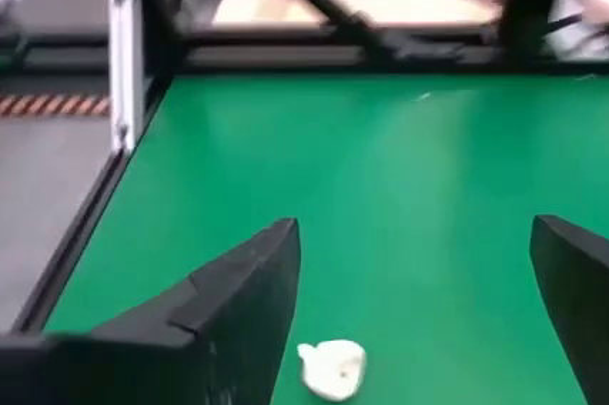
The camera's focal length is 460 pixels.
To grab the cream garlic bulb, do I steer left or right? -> Left
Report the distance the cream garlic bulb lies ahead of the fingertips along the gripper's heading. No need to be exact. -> 0.11 m
